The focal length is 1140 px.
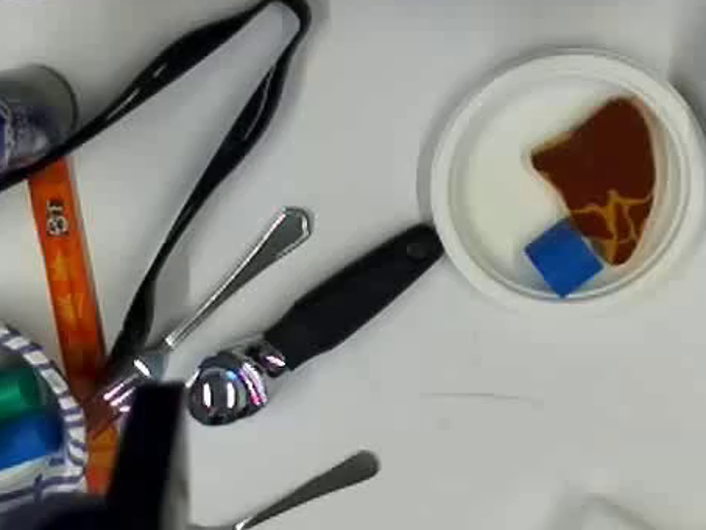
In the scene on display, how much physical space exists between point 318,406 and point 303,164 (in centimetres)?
14.9

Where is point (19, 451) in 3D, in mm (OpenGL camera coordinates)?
(-206, -115, -690)

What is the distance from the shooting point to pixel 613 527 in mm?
692

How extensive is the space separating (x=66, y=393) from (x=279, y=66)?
9.43 inches

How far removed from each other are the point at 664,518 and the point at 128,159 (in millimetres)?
387

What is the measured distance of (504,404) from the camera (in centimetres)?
69.1

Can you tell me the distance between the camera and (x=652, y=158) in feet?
2.082

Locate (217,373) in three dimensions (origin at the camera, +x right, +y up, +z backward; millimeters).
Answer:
(-81, -64, -669)

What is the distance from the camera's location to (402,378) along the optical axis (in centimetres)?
69.0

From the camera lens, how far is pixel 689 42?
2.091 feet

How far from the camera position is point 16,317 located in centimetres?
69.2

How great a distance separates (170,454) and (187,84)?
54.0 centimetres

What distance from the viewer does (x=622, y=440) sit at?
692 mm

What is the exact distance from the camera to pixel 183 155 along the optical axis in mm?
663

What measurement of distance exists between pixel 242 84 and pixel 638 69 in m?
0.216

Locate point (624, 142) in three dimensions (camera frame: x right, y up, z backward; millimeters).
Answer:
(146, 66, -632)

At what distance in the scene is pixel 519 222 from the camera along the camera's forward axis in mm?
655

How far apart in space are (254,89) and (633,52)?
210 mm
